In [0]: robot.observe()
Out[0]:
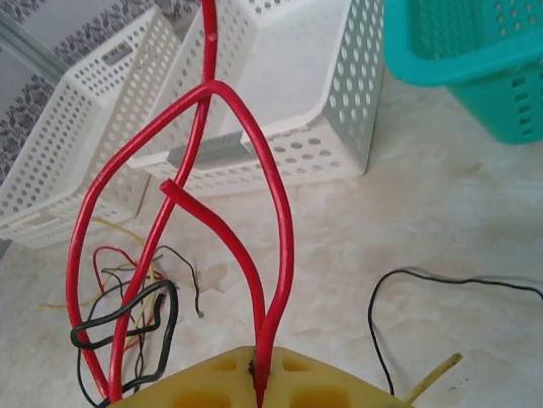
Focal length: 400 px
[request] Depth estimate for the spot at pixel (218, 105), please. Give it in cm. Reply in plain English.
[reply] Roughly 46.1 cm from the viewpoint.
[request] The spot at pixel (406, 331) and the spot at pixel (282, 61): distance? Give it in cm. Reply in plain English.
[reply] Around 33.1 cm, point to point.
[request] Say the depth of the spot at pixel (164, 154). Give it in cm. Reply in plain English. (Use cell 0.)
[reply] Its depth is about 32.9 cm.
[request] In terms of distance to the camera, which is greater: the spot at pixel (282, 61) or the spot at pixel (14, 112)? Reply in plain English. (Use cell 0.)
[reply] Looks like the spot at pixel (14, 112).
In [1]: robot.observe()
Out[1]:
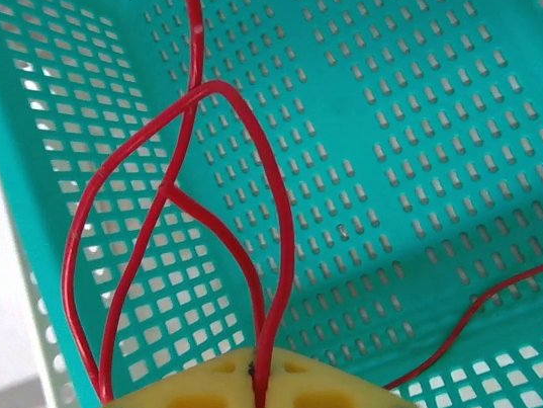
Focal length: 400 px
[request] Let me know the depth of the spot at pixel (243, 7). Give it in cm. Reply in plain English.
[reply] 24.1 cm, roughly.
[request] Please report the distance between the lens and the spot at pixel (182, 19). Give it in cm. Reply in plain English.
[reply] Somewhere near 25.1 cm.
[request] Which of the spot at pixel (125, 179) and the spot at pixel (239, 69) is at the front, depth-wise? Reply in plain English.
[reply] The spot at pixel (125, 179) is closest.
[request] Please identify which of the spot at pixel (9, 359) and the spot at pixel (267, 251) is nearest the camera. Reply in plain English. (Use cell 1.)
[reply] The spot at pixel (267, 251) is the nearer one.
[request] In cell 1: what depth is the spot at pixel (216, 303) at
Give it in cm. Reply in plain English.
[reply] 21.5 cm, roughly.
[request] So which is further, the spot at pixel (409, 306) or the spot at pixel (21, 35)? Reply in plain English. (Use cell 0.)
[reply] Looks like the spot at pixel (21, 35).
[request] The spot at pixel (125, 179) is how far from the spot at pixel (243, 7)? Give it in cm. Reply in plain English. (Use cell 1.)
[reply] That's roughly 12.7 cm.
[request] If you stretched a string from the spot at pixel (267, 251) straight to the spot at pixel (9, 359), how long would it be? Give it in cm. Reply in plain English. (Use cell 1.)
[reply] Best guess: 22.0 cm.
